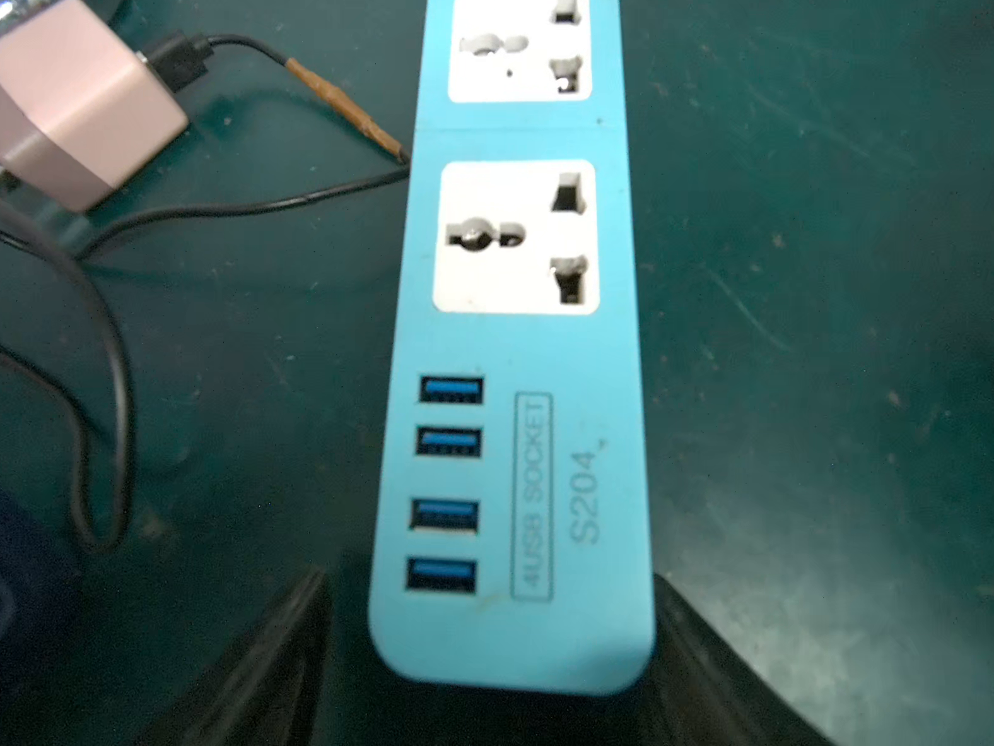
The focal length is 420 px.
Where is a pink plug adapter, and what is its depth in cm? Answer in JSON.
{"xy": [64, 101], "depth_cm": 12.0}
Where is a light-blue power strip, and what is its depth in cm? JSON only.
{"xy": [515, 355], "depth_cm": 8.0}
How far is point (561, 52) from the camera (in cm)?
9.6
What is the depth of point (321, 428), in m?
0.11
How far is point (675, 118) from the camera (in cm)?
12.3
